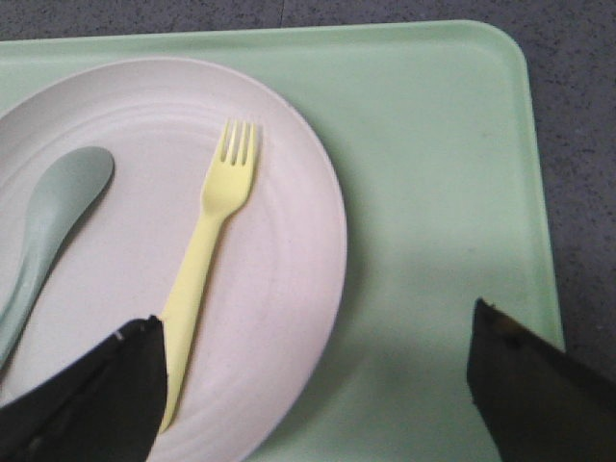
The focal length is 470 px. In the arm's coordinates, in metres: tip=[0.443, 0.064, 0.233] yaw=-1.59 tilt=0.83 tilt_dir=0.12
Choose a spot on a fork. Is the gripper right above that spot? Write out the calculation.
Fork: pixel (225, 192)
Going straight down, the gripper lands at: (354, 397)
Gap right in the image ≈ -0.062 m
Gap up in the image ≈ 0.104 m
Image right, in the arm's axes = (cos(yaw), sin(yaw)) = (cos(-1.59), sin(-1.59)) = (-0.019, -1.000)
Image up, in the arm's axes = (-sin(yaw), cos(yaw)) = (1.000, -0.019)
Move = gap right * image right + gap up * image up = -0.062 * (-0.019, -1.000) + 0.104 * (1.000, -0.019) = (0.105, 0.060) m
Target = tip + move = (0.443, 0.064) + (0.105, 0.060) = (0.548, 0.124) m
Length of the move = sqrt(0.105^2 + 0.060^2) = 0.121 m
Lined up (within 0.02 m)? 0.121 >= 0.02, so no
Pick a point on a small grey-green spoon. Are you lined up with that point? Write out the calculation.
Small grey-green spoon: pixel (75, 178)
Going straight down, the gripper lands at: (354, 397)
Gap right in the image ≈ -0.144 m
Gap up in the image ≈ 0.115 m
Image right, in the arm's axes = (cos(yaw), sin(yaw)) = (cos(-1.59), sin(-1.59)) = (-0.019, -1.000)
Image up, in the arm's axes = (-sin(yaw), cos(yaw)) = (1.000, -0.019)
Move = gap right * image right + gap up * image up = -0.144 * (-0.019, -1.000) + 0.115 * (1.000, -0.019) = (0.118, 0.142) m
Target = tip + move = (0.443, 0.064) + (0.118, 0.142) = (0.561, 0.206) m
Length of the move = sqrt(0.118^2 + 0.142^2) = 0.185 m
Lined up (within 0.02 m)? 0.185 >= 0.02, so no
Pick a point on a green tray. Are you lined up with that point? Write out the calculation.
Green tray: pixel (418, 110)
Going straight down, the gripper lands at: (354, 397)
Gap right in the image ≈ 0.045 m
Gap up in the image ≈ 0.151 m
Image right, in the arm's axes = (cos(yaw), sin(yaw)) = (cos(-1.59), sin(-1.59)) = (-0.019, -1.000)
Image up, in the arm's axes = (-sin(yaw), cos(yaw)) = (1.000, -0.019)
Move = gap right * image right + gap up * image up = 0.045 * (-0.019, -1.000) + 0.151 * (1.000, -0.019) = (0.150, -0.048) m
Target = tip + move = (0.443, 0.064) + (0.150, -0.048) = (0.593, 0.016) m
Length of the move = sqrt(0.150^2 + (-0.048)^2) = 0.157 m
Lined up (within 0.02 m)? 0.157 >= 0.02, so no
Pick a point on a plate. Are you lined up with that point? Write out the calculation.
Plate: pixel (157, 111)
Going straight down, the gripper lands at: (354, 397)
Gap right in the image ≈ -0.105 m
Gap up in the image ≈ 0.160 m
Image right, in the arm's axes = (cos(yaw), sin(yaw)) = (cos(-1.59), sin(-1.59)) = (-0.019, -1.000)
Image up, in the arm's axes = (-sin(yaw), cos(yaw)) = (1.000, -0.019)
Move = gap right * image right + gap up * image up = -0.105 * (-0.019, -1.000) + 0.160 * (1.000, -0.019) = (0.162, 0.102) m
Target = tip + move = (0.443, 0.064) + (0.162, 0.102) = (0.605, 0.166) m
Length of the move = sqrt(0.162^2 + 0.102^2) = 0.191 m
Lined up (within 0.02 m)? 0.191 >= 0.02, so no
